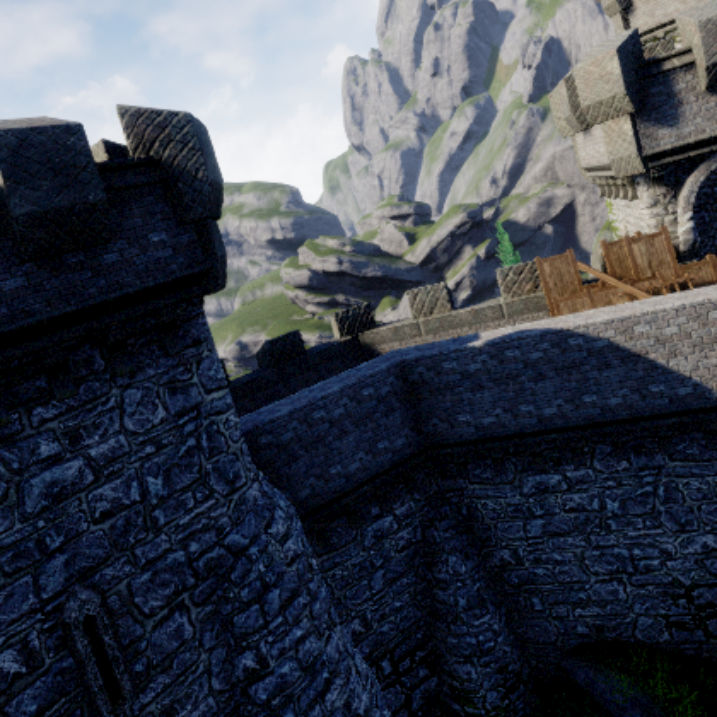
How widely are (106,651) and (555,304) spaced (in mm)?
14470

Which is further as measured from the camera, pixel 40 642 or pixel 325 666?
pixel 325 666

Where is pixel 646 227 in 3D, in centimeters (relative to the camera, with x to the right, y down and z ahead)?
(871, -417, 1780)

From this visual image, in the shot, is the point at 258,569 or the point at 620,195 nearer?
the point at 258,569

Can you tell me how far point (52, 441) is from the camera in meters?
8.03

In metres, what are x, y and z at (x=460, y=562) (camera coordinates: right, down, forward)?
(2.65, 5.53, 16.52)

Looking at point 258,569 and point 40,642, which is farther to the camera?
point 258,569

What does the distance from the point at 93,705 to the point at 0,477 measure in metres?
3.83

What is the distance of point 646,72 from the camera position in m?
15.8

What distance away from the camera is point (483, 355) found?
48.6 feet

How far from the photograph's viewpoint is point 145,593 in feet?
30.2

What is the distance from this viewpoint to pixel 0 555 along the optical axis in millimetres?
7557

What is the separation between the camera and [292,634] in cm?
1088

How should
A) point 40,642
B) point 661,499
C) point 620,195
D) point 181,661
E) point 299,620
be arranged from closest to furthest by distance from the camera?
1. point 40,642
2. point 181,661
3. point 299,620
4. point 661,499
5. point 620,195

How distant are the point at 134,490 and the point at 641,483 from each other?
42.0ft

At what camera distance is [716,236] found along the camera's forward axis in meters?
20.9

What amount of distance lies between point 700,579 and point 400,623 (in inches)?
308

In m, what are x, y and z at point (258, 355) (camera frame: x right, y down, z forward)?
(-3.52, -0.17, 18.52)

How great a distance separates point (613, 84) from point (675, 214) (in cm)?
435

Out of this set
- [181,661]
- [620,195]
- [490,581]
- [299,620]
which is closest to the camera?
[181,661]

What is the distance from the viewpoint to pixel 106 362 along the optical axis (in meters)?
8.64

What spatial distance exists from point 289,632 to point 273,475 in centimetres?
351

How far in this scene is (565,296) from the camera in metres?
17.3
